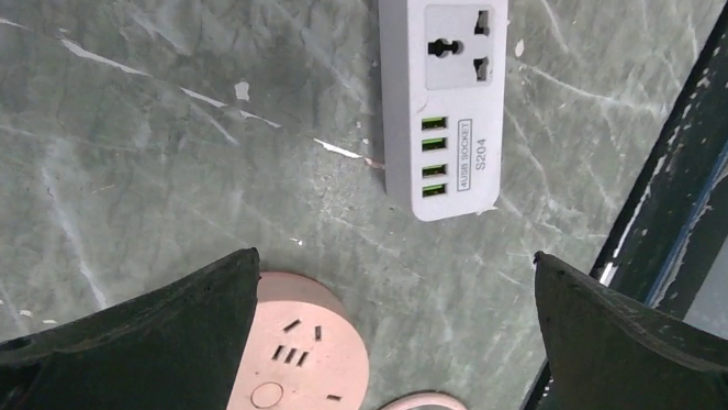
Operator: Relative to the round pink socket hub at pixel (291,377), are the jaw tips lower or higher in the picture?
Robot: Higher
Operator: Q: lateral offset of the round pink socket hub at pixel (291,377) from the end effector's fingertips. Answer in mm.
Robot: Left 52 millimeters
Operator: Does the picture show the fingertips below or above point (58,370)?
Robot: Above
